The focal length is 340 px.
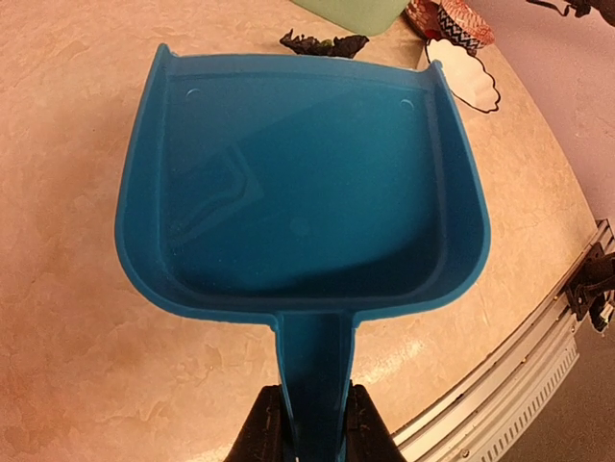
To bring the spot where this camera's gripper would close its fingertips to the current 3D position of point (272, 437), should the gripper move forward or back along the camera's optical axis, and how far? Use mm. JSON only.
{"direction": "back", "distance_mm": 26}

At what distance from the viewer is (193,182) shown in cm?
11.4

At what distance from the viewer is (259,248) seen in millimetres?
110

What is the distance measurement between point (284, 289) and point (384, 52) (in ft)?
1.468

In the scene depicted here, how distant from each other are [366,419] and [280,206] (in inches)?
2.82

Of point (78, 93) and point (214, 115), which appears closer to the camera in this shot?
point (214, 115)

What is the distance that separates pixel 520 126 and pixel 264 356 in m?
0.561

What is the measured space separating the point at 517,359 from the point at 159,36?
0.588 m

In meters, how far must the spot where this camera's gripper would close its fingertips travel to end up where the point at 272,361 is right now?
0.185

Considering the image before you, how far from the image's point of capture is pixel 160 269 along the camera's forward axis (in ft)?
0.332

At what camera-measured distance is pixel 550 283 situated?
1.354 feet

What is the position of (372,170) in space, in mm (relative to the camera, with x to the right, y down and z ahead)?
(23, -22, 121)

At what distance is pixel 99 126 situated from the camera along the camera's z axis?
27.7 cm

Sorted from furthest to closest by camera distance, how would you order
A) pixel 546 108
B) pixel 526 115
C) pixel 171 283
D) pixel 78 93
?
pixel 546 108 > pixel 526 115 > pixel 78 93 > pixel 171 283

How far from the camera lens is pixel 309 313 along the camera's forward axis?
8.2cm

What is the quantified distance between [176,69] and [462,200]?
0.409ft

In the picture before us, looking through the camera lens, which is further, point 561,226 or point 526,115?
point 526,115

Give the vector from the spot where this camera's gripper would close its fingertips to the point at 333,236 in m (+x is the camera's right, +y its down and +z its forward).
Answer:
(0.007, -0.049, 0.019)

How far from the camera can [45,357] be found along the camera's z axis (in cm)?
20.6

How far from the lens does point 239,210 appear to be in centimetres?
11.2

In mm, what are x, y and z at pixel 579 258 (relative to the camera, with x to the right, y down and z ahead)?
(479, 47, 465)

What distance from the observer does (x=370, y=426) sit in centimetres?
7.0

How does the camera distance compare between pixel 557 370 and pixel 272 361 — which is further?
pixel 557 370

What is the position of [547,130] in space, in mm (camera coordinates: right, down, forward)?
(485, -205, 550)

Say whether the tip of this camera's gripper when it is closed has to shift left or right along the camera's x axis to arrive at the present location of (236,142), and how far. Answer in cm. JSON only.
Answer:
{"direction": "left", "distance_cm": 2.7}

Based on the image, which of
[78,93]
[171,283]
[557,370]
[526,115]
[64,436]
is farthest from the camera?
[526,115]
